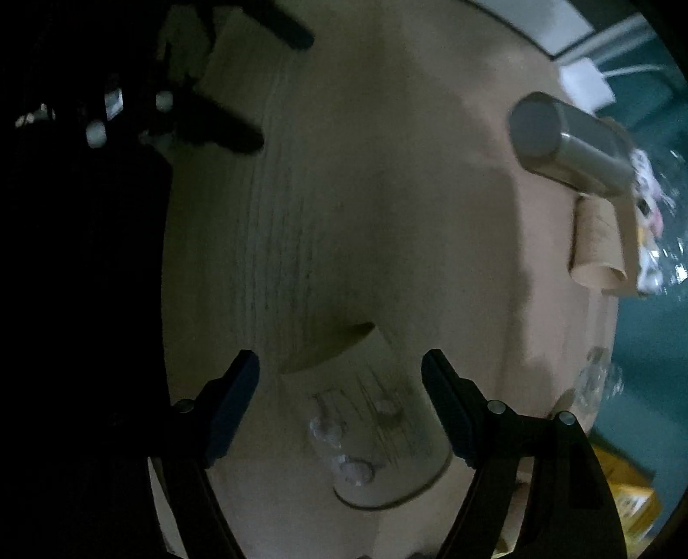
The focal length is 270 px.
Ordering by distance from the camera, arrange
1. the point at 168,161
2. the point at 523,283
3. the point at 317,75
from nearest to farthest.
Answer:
the point at 168,161, the point at 317,75, the point at 523,283

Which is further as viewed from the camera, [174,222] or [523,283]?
[523,283]

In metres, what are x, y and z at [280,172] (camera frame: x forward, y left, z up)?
(0.140, 0.036, 0.060)

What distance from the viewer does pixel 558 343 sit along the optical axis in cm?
20.7

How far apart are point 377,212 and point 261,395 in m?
0.13

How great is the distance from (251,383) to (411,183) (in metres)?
0.14

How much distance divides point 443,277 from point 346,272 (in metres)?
0.07

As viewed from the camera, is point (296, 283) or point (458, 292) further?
point (458, 292)

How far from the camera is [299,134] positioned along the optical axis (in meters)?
0.14

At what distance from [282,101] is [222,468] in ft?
0.79

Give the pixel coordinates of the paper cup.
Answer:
[366, 414]

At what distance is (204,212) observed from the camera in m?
0.13

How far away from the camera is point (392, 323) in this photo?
0.16 metres

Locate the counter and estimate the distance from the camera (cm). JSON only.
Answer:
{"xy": [344, 192], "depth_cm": 14.9}

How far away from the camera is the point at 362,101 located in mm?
150

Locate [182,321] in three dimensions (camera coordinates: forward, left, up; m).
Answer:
(0.128, 0.090, -0.023)

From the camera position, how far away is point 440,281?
6.49 inches

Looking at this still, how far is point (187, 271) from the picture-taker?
12.8cm

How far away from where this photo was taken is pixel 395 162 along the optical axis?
0.513ft
